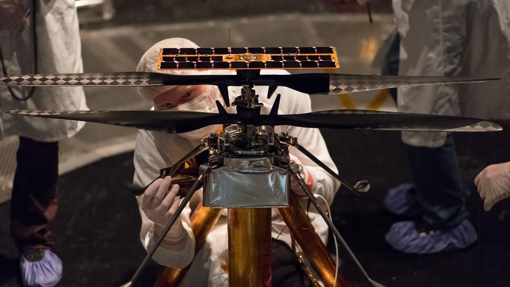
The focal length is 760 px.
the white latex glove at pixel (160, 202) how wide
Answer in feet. 0.3 feet.
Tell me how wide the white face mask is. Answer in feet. 0.5 feet.
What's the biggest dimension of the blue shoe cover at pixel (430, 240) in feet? 1.1 feet.
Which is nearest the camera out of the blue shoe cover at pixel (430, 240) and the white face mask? The white face mask.
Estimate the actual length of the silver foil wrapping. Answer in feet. 0.6 feet.
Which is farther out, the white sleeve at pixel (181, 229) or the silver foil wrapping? The white sleeve.
